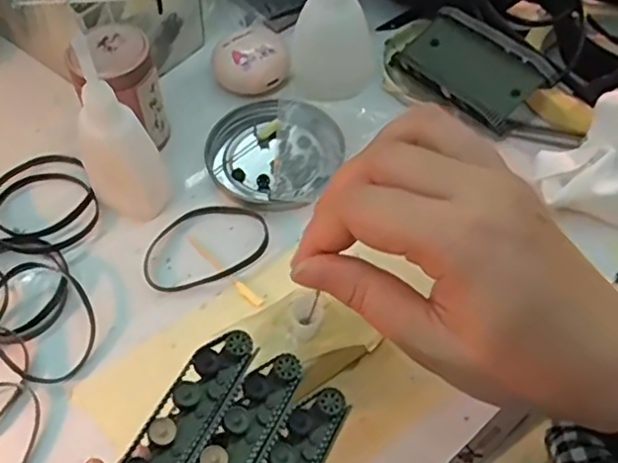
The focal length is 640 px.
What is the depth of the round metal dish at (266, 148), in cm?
37.4
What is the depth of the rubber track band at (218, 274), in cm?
34.3
